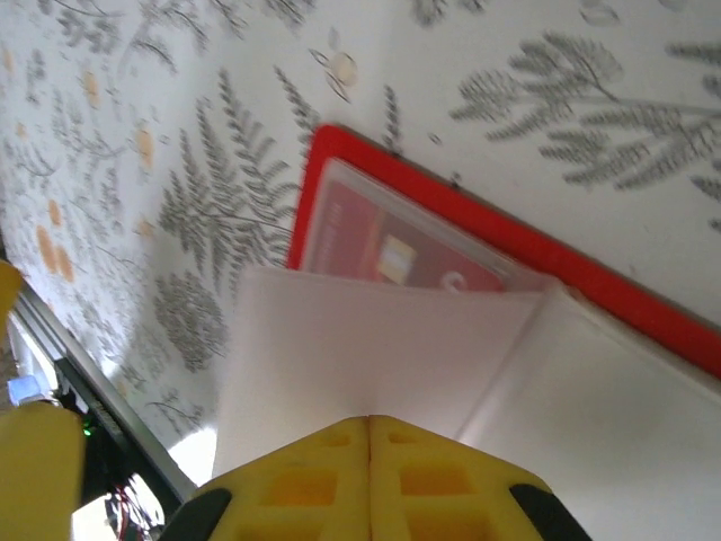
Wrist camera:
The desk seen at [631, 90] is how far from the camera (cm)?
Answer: about 8 cm
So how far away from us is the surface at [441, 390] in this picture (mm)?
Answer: about 106 mm
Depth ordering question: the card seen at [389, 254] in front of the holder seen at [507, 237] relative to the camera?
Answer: nope
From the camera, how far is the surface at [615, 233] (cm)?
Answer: about 8 cm
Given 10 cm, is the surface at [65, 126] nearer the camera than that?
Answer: nope
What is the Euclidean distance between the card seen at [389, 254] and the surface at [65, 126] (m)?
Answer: about 0.25 m
